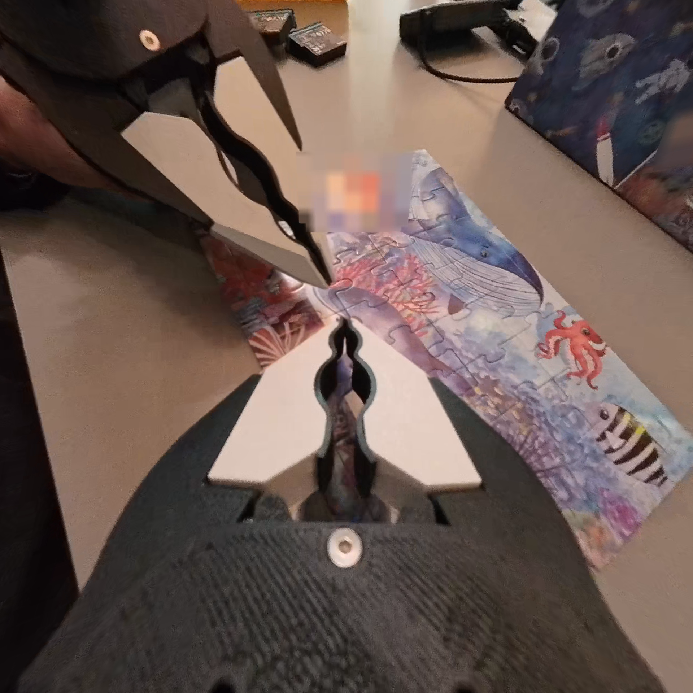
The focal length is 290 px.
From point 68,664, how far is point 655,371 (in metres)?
0.301

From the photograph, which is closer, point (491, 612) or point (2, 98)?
point (491, 612)

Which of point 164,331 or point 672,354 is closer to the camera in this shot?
point 164,331

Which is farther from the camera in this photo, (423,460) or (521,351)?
(521,351)

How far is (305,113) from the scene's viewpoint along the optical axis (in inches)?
10.46

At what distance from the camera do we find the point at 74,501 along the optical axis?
127mm

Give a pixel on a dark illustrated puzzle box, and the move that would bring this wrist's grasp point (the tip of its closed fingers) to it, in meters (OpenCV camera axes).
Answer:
(615,94), offset (0.238, -0.209, 0.105)

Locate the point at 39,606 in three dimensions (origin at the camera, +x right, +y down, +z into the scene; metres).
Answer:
(-0.120, 0.101, 0.113)

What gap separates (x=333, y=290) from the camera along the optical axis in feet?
0.627

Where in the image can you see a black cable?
(466, 79)

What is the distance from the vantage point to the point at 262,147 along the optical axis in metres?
0.132

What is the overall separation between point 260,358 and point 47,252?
0.474 feet

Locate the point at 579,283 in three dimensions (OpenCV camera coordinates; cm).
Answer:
(18.1, -4.9, 22.6)

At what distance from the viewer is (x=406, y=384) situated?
91 mm

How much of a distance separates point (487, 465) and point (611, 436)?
16.9 cm

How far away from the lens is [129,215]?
0.193m

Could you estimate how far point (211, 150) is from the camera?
0.398 ft

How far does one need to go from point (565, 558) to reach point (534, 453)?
133 millimetres

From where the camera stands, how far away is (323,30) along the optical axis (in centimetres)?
31.0
